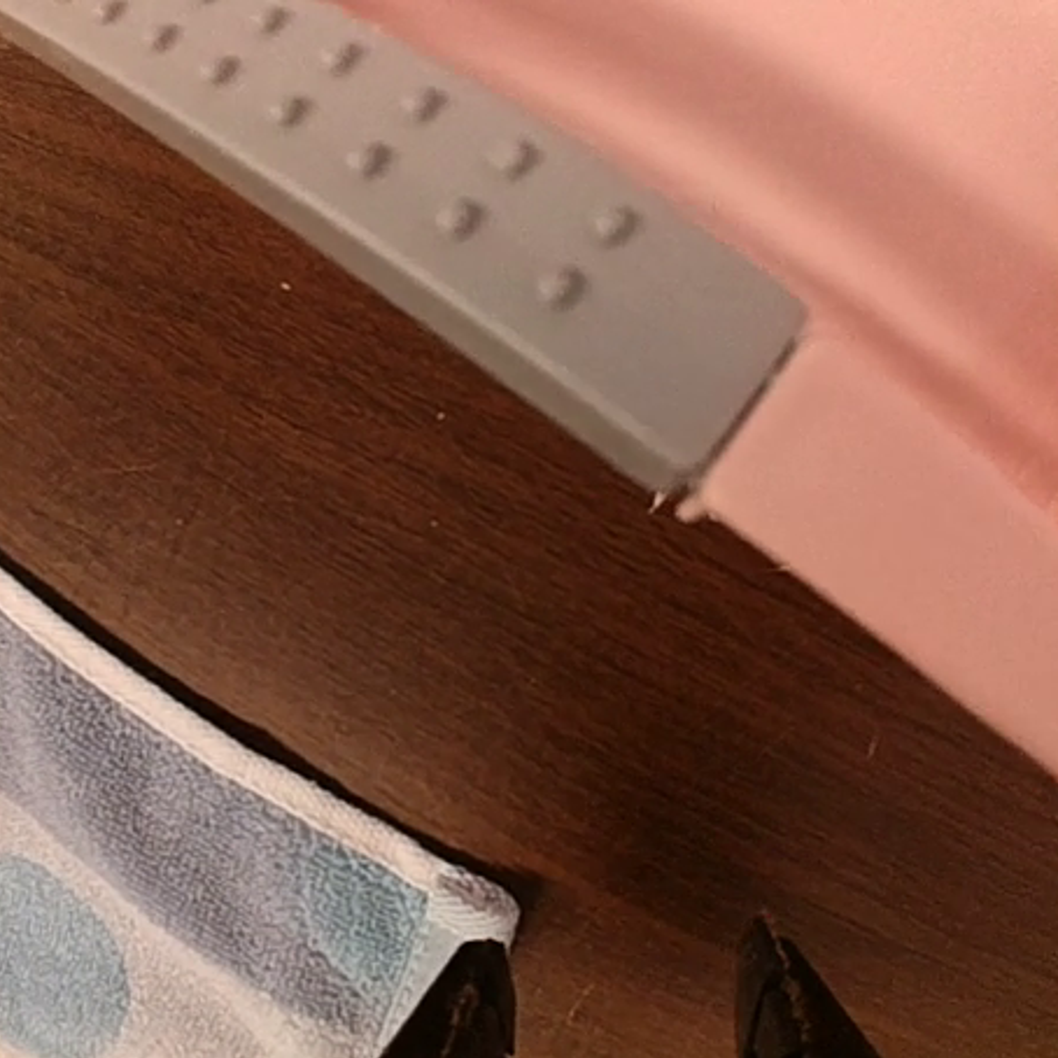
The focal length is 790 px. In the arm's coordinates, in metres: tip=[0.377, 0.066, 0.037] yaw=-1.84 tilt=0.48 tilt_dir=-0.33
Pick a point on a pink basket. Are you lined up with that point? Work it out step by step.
Pink basket: at (977, 350)
Going straight down, the gripper lands at: (622, 904)
Offset right in the picture ≈ 0.060 m
Offset up in the picture ≈ 0.089 m
Picture right, in the arm's axes = (cos(yaw), sin(yaw)) = (cos(-1.84), sin(-1.84)) = (-0.266, -0.964)
Picture up, in the arm's axes = (-sin(yaw), cos(yaw)) = (0.964, -0.266)
Move = offset right × picture right + offset up × picture up = 0.060 × (-0.266, -0.964) + 0.089 × (0.964, -0.266) = (0.070, -0.082) m
New position = tip + move = (0.377, 0.066) + (0.070, -0.082) = (0.447, -0.016) m
Length of the move = √(0.070² + (-0.082)²) = 0.108 m
Lined up (within 0.02 m)? 0.108 ≥ 0.02, so no
